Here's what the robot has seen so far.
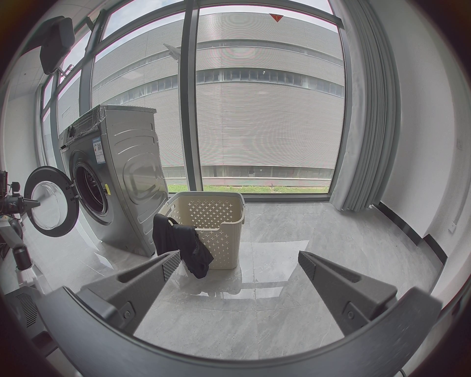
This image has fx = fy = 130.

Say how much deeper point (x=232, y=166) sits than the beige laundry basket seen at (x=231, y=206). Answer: 0.496 meters.
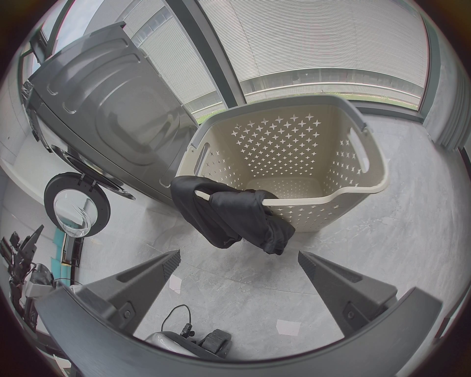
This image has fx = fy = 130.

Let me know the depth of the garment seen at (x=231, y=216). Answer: 0.223 meters.
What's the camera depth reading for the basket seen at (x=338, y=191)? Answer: 0.132 meters.
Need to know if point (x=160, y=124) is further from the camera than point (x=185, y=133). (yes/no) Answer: No.
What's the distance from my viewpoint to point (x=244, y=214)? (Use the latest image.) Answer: 0.207 meters.
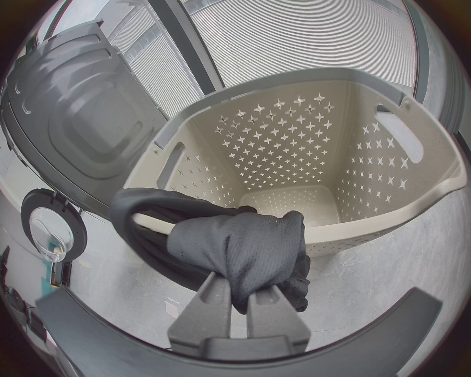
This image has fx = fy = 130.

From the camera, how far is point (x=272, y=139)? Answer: 0.282 meters.
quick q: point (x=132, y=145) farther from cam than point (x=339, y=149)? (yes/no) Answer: Yes.
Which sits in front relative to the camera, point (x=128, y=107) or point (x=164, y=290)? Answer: Point (x=128, y=107).
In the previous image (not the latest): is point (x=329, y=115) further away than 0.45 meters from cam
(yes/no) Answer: No.
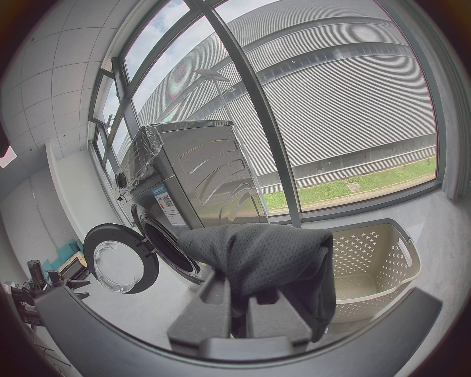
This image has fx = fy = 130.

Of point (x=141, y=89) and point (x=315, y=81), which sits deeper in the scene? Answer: Point (x=141, y=89).
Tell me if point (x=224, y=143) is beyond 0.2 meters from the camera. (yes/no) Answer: Yes.
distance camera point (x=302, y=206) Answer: 0.961 meters.
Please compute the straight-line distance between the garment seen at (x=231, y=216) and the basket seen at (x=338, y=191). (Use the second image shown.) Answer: 0.172 meters.
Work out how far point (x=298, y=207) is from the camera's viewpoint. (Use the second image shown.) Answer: 0.186 meters.
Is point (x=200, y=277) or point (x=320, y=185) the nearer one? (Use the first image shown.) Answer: Point (x=200, y=277).
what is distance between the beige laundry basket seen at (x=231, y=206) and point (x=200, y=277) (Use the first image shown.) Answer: 0.400 meters.
